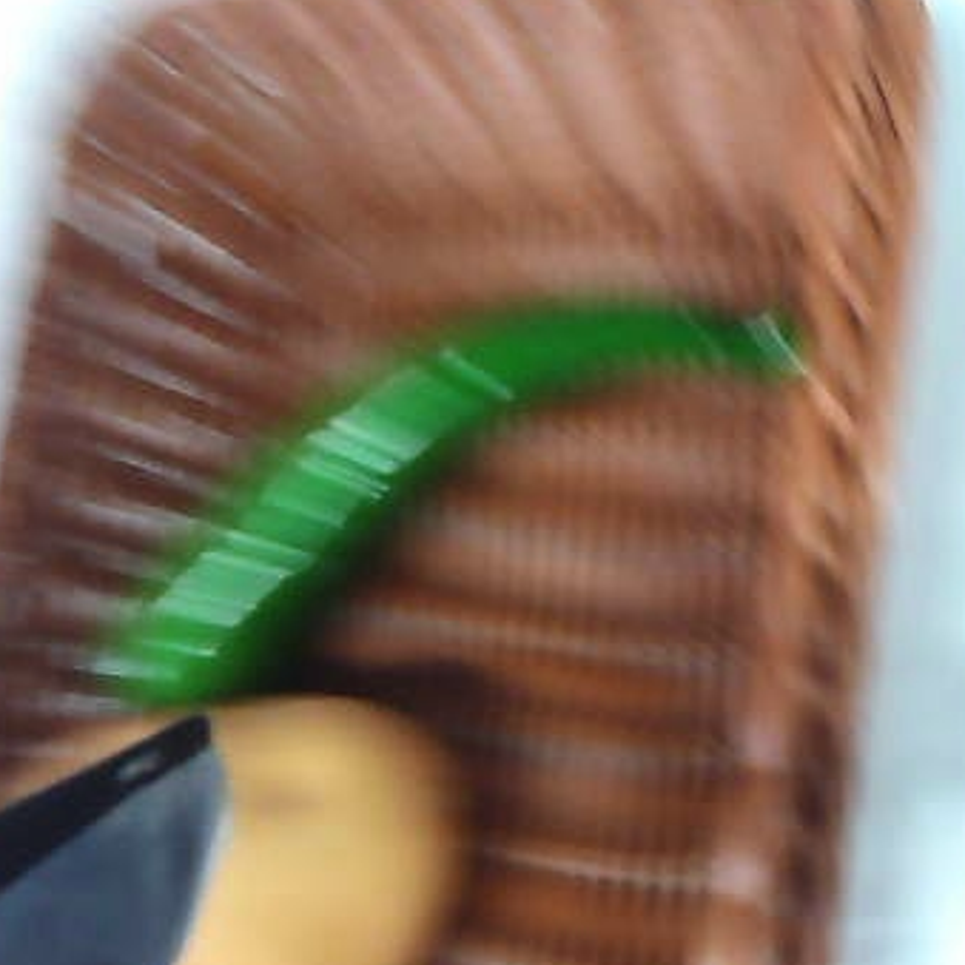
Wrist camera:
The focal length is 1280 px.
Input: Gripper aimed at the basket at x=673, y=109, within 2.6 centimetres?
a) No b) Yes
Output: a) No
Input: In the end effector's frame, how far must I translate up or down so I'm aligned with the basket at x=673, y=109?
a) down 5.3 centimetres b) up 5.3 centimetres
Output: b) up 5.3 centimetres
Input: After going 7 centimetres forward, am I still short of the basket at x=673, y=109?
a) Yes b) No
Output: a) Yes
